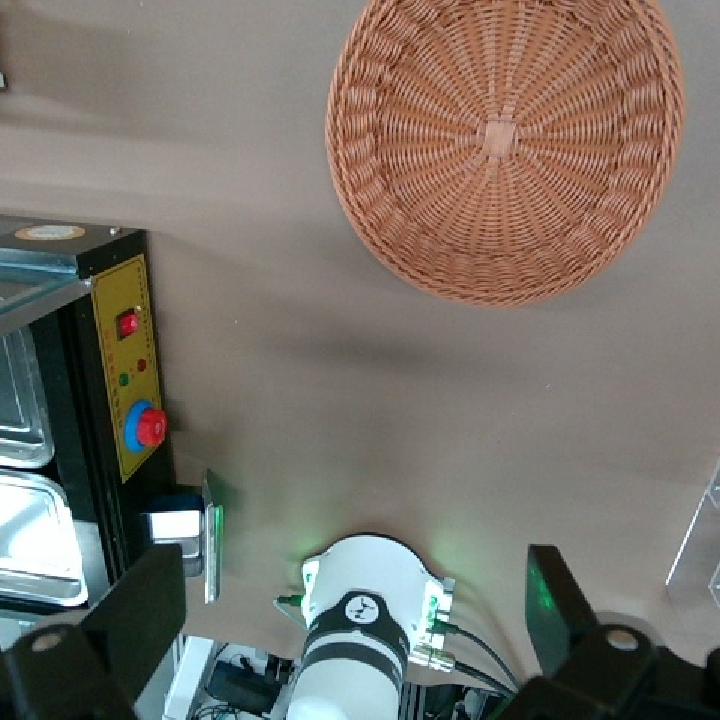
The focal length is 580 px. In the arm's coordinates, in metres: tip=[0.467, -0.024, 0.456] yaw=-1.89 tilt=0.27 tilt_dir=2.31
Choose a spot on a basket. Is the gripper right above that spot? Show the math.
Basket: at (504, 143)
Where the gripper would land: (449, 246)
Offset right in the picture ~ 0.047 m
Offset up in the picture ~ 0.093 m
Picture right, in the arm's axes = (cos(yaw), sin(yaw)) = (cos(-1.89), sin(-1.89)) = (-0.314, -0.949)
Picture up, in the arm's axes = (-sin(yaw), cos(yaw)) = (0.949, -0.314)
Move = offset right * picture right + offset up * picture up = 0.047 * (-0.314, -0.949) + 0.093 * (0.949, -0.314) = (0.073, -0.074) m
New position = tip + move = (0.467, -0.024) + (0.073, -0.074) = (0.540, -0.098) m
Distance to move = sqrt(0.073**2 + (-0.074)**2) = 0.104 m
Lined up (within 0.02 m)? 0.104 >= 0.02, so no
